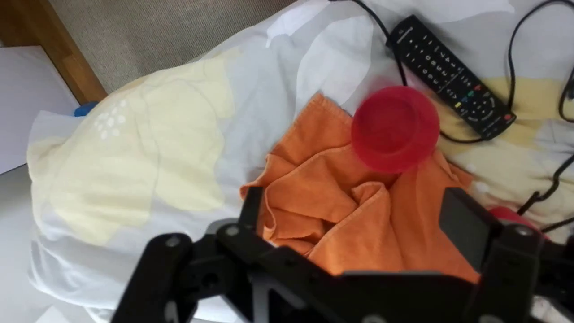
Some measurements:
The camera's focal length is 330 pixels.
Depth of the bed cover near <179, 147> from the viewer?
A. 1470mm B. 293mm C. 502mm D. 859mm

C

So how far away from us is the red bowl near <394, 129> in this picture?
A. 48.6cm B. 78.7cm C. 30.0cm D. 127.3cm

A

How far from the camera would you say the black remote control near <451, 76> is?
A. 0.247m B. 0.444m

B

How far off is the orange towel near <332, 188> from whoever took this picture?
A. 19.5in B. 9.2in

A

